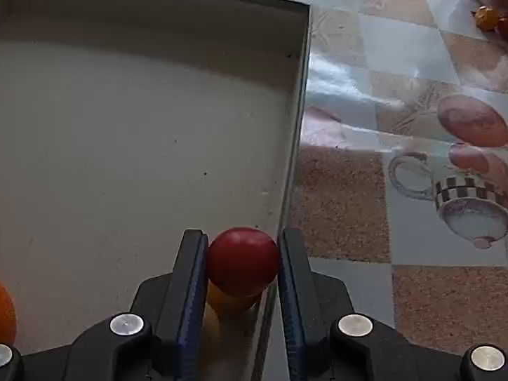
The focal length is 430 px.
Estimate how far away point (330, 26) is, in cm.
28.6
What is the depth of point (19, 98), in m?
0.214
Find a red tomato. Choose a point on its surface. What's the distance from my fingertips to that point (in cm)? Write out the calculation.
Where the fingertips would meet: at (242, 244), depth ~ 13.1 cm
Red tomato: at (242, 261), depth ~ 11.0 cm
Ahead = object depth - fingertip depth = 11.0 - 13.1 = -2.1 cm
Right of the fingertips ~ 0.0 cm
Down from the fingertips ~ -0.1 cm
Total distance = sqrt(ahead**2 + right**2 + down**2) = sqrt((-2.1)**2 + 0.0**2 + (-0.1)**2) = 2.1 cm
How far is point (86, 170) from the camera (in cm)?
19.0
